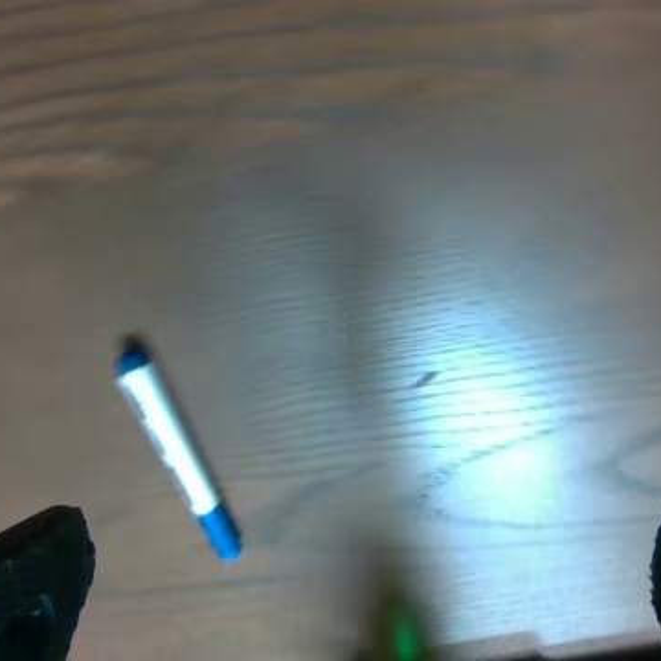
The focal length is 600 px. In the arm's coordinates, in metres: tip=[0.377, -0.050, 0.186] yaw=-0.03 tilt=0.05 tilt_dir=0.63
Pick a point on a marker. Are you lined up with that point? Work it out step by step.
Marker: pixel (140, 379)
Going straight down, the gripper lands at: (345, 228)
Gap right in the picture ~ -0.100 m
Gap up in the picture ~ -0.072 m
Picture right, in the arm's axes = (cos(yaw), sin(yaw)) = (cos(-0.03), sin(-0.03)) = (1.000, -0.030)
Picture up, in the arm's axes = (-sin(yaw), cos(yaw)) = (0.030, 1.000)
Move = gap right * picture right + gap up * picture up = -0.100 * (1.000, -0.030) + (-0.072) * (0.030, 1.000) = (-0.102, -0.069) m
Target = tip + move = (0.377, -0.050) + (-0.102, -0.069) = (0.275, -0.119) m
Length of the move = sqrt((-0.102)**2 + (-0.069)**2) = 0.123 m
Lined up (within 0.02 m)? 0.123 >= 0.02, so no
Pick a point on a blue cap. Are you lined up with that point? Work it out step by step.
Blue cap: pixel (217, 522)
Going straight down, the gripper lands at: (345, 228)
Gap right in the picture ~ -0.071 m
Gap up in the picture ~ -0.163 m
Picture right, in the arm's axes = (cos(yaw), sin(yaw)) = (cos(-0.03), sin(-0.03)) = (1.000, -0.030)
Picture up, in the arm's axes = (-sin(yaw), cos(yaw)) = (0.030, 1.000)
Move = gap right * picture right + gap up * picture up = -0.071 * (1.000, -0.030) + (-0.163) * (0.030, 1.000) = (-0.076, -0.161) m
Target = tip + move = (0.377, -0.050) + (-0.076, -0.161) = (0.301, -0.211) m
Length of the move = sqrt((-0.076)**2 + (-0.161)**2) = 0.178 m
Lined up (within 0.02 m)? 0.178 >= 0.02, so no
